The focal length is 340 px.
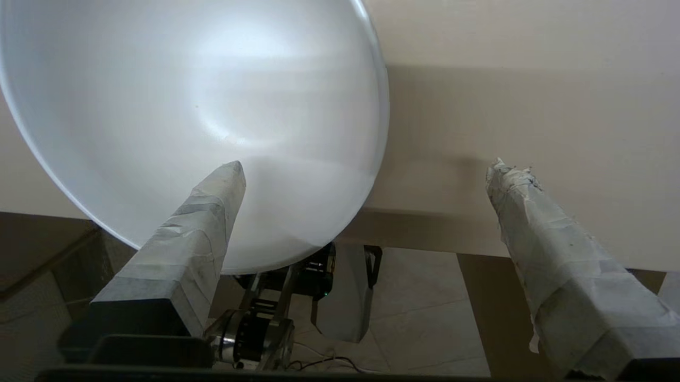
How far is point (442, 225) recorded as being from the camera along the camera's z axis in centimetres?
17.7

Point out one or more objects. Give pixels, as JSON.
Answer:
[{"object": "dish", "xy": [196, 106]}]

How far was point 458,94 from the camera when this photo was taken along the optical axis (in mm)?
146

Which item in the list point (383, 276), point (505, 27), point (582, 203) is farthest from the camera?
point (383, 276)

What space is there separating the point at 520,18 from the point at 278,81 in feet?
0.32

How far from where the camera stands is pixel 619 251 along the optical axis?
0.17 m

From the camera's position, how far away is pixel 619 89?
0.14 metres

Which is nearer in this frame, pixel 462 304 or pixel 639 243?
pixel 639 243

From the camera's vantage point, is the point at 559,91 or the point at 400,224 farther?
the point at 400,224

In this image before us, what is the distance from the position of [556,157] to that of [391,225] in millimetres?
83

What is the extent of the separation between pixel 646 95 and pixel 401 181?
0.349ft

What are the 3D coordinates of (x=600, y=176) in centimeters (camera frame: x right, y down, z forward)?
(11.9, -0.7, 15.7)

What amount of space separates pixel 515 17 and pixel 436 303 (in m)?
1.39

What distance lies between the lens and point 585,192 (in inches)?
6.33

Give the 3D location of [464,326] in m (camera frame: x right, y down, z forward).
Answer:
(0.512, 0.568, 1.433)

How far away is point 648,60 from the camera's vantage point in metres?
0.13

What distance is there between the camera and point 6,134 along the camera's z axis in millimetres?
173

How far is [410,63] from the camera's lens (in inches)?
5.60
